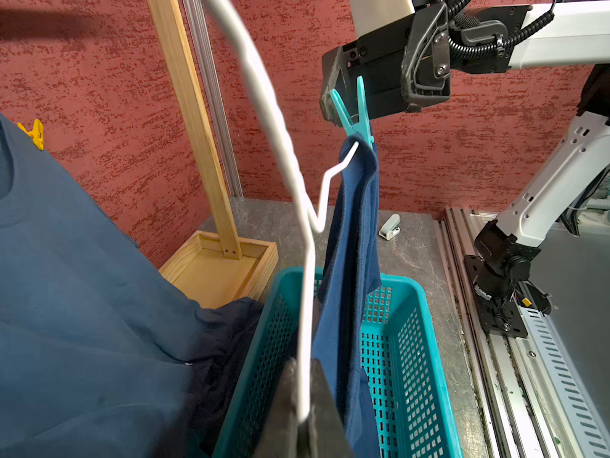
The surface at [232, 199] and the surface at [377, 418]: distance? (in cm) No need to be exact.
Around 75 cm, point to point.

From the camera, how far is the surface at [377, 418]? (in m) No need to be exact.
I'd estimate 0.39 m.

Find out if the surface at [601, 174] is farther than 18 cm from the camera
yes

